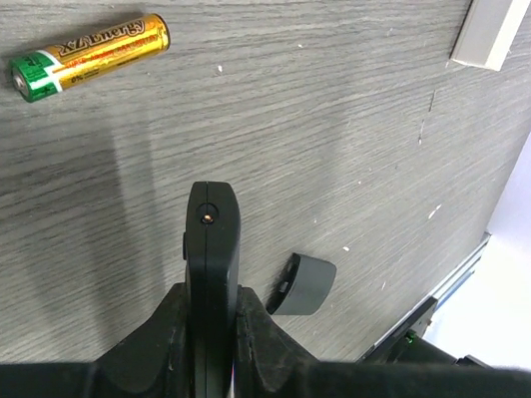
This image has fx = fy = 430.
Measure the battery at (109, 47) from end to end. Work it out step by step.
True size ≈ 4.3 cm
Opposite edges: (14, 83), (166, 27)
Size in the image = √((166 - 14)² + (83 - 27)²) = 162 px
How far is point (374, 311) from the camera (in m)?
0.414
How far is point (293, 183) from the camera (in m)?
0.213
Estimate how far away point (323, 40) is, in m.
0.182
